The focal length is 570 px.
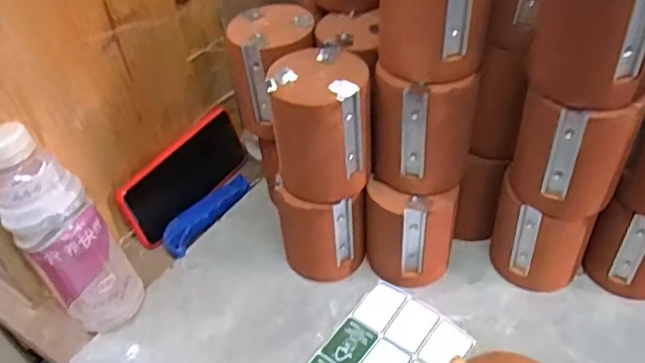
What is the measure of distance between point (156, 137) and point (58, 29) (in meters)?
0.153

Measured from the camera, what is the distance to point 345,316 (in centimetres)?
51.5

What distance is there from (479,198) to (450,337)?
13.1cm

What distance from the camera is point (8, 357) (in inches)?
49.72

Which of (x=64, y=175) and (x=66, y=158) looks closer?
(x=64, y=175)

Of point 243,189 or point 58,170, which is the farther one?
point 243,189

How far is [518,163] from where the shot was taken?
1.491ft

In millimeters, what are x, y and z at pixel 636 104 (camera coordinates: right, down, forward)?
(209, -51, 382)

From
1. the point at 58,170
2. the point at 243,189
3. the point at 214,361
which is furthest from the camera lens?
the point at 243,189

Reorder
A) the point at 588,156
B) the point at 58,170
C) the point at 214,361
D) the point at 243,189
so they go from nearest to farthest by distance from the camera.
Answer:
1. the point at 588,156
2. the point at 58,170
3. the point at 214,361
4. the point at 243,189

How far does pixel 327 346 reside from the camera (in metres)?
0.491

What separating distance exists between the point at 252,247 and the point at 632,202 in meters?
0.344

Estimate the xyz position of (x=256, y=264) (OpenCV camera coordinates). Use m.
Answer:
(-0.065, 0.082, 0.566)

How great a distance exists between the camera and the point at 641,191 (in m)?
0.436

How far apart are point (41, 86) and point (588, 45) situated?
410 mm

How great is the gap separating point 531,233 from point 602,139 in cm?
11.4

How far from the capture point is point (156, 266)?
61.1 centimetres

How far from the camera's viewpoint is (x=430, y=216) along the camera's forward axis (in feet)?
1.563

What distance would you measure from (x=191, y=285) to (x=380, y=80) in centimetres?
27.0

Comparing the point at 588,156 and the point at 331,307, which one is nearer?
the point at 588,156

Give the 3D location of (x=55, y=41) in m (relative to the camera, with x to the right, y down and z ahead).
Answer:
(-0.215, -0.113, 0.461)

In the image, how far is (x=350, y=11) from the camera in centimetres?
50.3

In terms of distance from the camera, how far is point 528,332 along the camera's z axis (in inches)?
19.35
